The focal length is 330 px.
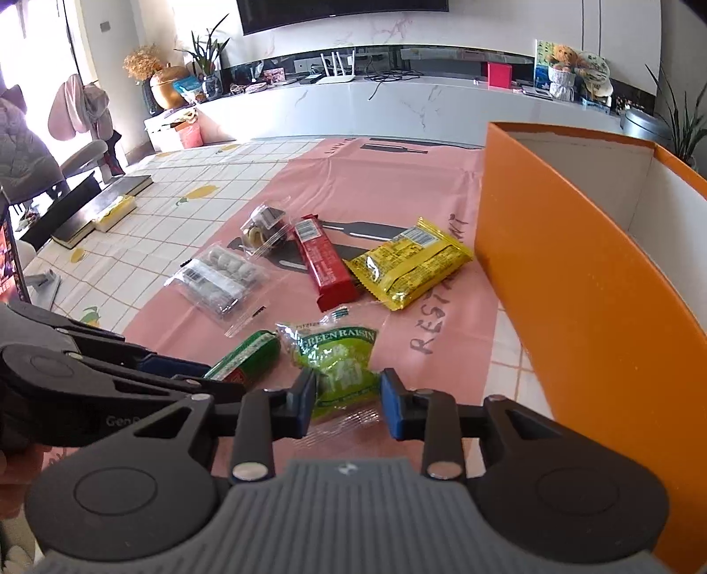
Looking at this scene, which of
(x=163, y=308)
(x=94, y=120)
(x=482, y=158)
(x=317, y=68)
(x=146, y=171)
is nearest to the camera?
(x=163, y=308)

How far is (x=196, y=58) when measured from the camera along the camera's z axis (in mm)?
1630

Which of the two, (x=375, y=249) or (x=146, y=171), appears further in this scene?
(x=146, y=171)

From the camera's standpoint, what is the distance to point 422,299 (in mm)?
241

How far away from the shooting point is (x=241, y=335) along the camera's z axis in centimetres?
23.7

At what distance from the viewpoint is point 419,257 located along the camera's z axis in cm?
25.4

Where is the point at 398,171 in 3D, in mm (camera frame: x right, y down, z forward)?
(61, -157, 388)

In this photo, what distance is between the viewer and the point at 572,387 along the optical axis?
14.7cm

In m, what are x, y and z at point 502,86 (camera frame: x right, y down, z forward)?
(0.764, -1.052, 1.267)

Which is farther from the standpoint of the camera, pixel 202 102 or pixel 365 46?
pixel 202 102

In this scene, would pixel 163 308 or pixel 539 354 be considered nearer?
pixel 539 354

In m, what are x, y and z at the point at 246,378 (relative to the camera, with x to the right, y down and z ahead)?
(-0.063, 0.050, 0.195)

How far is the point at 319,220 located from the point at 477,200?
170 mm

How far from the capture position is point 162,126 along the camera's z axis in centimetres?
177.4

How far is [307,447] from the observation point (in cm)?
17.4

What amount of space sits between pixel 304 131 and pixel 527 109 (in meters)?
1.217

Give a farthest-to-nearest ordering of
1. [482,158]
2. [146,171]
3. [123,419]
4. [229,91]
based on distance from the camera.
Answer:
[229,91], [146,171], [482,158], [123,419]

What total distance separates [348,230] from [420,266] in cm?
9.6

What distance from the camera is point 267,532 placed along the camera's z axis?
41 millimetres

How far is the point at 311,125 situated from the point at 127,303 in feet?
5.624

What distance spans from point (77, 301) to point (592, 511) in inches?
17.76

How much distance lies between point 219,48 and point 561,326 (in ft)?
8.033

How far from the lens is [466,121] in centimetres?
137.6
